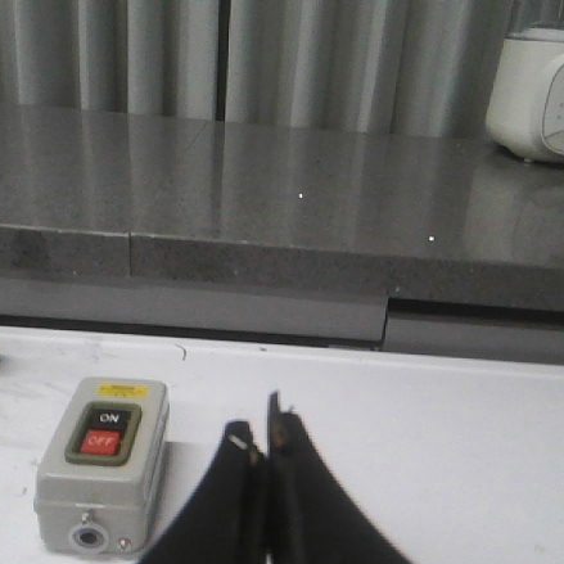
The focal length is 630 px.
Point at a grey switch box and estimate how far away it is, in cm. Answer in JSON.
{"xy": [100, 465], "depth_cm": 32.6}
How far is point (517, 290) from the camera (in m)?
0.523
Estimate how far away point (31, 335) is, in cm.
54.8
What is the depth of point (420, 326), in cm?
55.7
